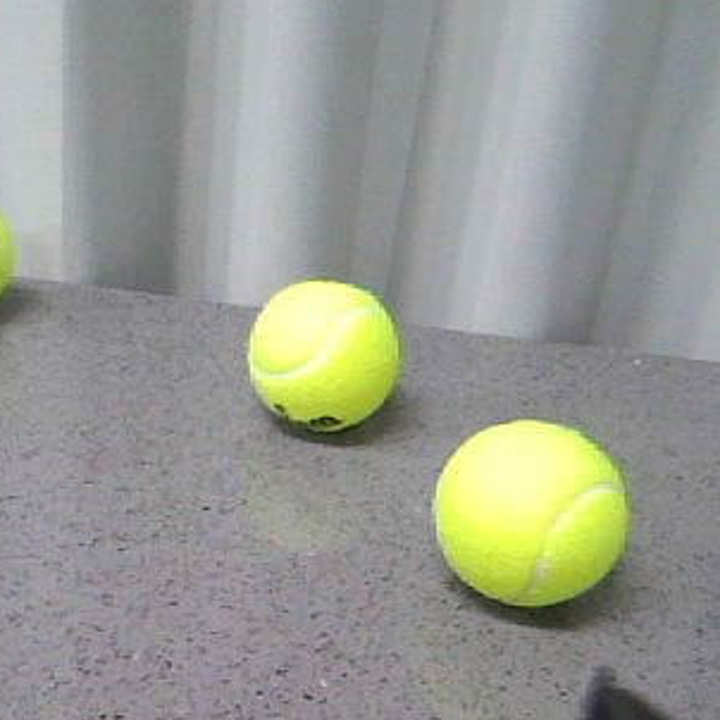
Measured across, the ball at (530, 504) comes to 65 mm.
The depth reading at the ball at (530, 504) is 397 mm.
